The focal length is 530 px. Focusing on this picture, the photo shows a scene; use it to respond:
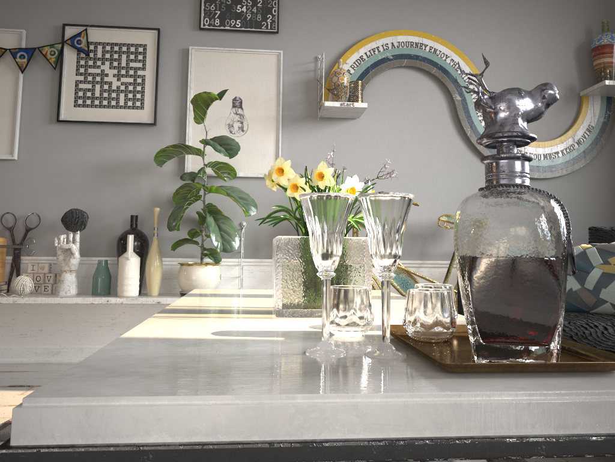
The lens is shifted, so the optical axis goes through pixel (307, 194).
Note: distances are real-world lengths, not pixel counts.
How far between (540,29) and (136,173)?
279 centimetres

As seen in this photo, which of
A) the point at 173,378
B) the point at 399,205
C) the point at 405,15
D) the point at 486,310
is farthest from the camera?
the point at 405,15

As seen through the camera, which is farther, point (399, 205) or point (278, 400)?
point (399, 205)

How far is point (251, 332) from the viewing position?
931 mm

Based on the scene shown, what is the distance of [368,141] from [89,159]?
1.70 metres

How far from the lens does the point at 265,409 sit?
0.53 metres

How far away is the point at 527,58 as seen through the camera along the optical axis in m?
3.52

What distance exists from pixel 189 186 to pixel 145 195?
303 mm

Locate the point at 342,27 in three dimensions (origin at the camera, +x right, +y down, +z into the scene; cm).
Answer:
(22, -107, 342)

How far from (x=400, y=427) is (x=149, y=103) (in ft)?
9.84

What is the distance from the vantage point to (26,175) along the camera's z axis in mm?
3142

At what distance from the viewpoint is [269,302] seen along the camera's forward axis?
58.1 inches

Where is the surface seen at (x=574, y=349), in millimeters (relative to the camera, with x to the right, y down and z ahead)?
(381, 220, 758)

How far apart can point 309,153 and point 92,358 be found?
2.67 metres

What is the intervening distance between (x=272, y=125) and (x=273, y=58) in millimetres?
426

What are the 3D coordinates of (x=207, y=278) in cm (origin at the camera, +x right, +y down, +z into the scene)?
(-55, 46, 290)

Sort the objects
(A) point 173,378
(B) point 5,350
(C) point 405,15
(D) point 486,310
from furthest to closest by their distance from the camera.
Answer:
(C) point 405,15 → (B) point 5,350 → (D) point 486,310 → (A) point 173,378

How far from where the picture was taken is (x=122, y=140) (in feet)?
10.5

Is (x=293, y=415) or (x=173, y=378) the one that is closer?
(x=293, y=415)

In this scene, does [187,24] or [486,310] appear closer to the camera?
[486,310]

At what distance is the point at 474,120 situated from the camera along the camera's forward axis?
340 centimetres

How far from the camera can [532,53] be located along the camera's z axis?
11.6 ft

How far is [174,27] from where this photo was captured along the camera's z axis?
332 cm
